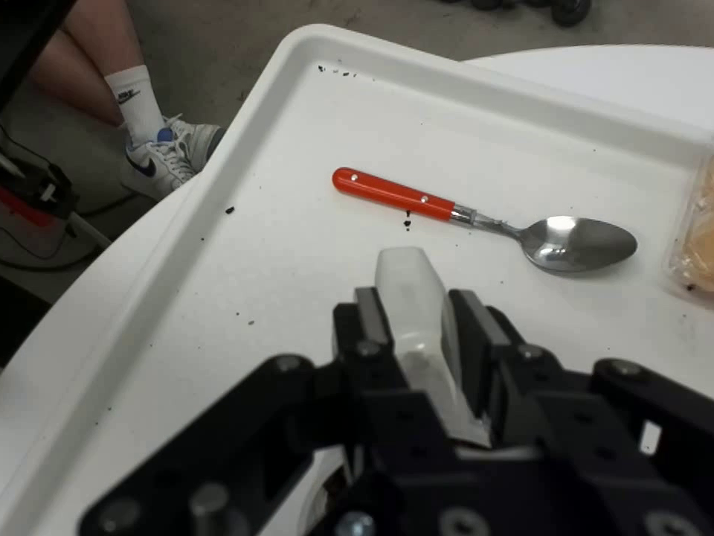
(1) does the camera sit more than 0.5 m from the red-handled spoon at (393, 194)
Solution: No
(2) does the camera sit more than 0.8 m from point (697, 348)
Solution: No
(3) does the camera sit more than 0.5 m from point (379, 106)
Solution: No
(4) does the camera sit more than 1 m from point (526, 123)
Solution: No
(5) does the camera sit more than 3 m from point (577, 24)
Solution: No
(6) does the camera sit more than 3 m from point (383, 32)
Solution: No
